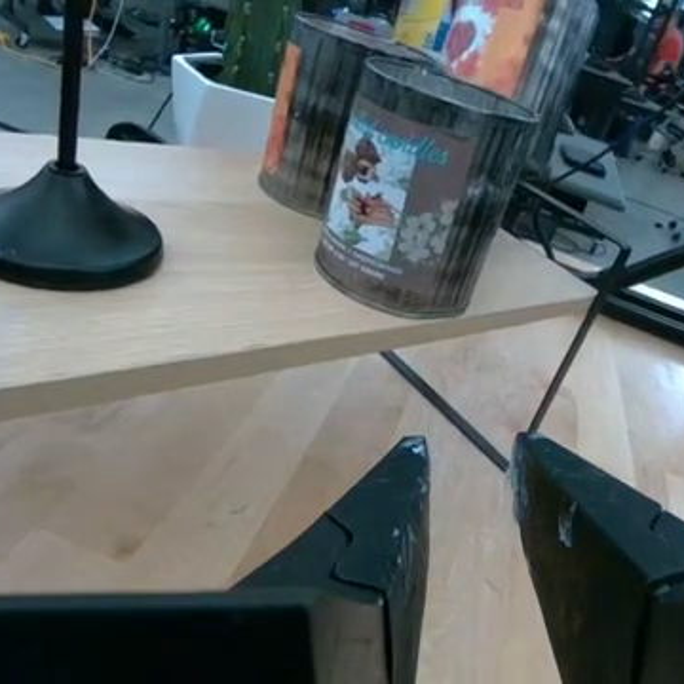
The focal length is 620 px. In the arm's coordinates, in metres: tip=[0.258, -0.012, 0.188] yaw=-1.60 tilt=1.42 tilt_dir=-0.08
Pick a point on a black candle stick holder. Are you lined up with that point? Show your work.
Black candle stick holder: pixel (44, 234)
Spot straight below the gripper: below the image
Gap right in the image ~ -0.128 m
Gap up in the image ~ 0.113 m
Image right, in the arm's axes = (cos(yaw), sin(yaw)) = (cos(-1.60), sin(-1.60)) = (-0.029, -1.000)
Image up, in the arm's axes = (-sin(yaw), cos(yaw)) = (1.000, -0.029)
Move = gap right * image right + gap up * image up = -0.128 * (-0.029, -1.000) + 0.113 * (1.000, -0.029) = (0.117, 0.125) m
New position = tip + move = (0.258, -0.012) + (0.117, 0.125) = (0.375, 0.113) m
Distance to move = sqrt(0.117**2 + 0.125**2) = 0.171 m
Lined up (within 0.02 m)? 0.171 >= 0.02, so no
